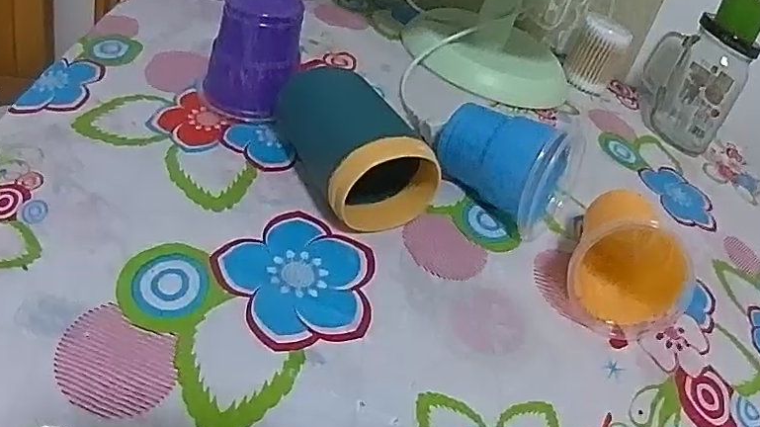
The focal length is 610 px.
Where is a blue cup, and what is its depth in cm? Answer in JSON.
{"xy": [511, 161], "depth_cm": 35.5}
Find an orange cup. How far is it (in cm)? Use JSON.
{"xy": [632, 272], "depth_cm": 35.4}
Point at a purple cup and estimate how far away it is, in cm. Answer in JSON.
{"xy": [253, 62], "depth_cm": 38.1}
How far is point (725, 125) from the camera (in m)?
0.685
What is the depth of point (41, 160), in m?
0.337
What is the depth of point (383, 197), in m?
0.375
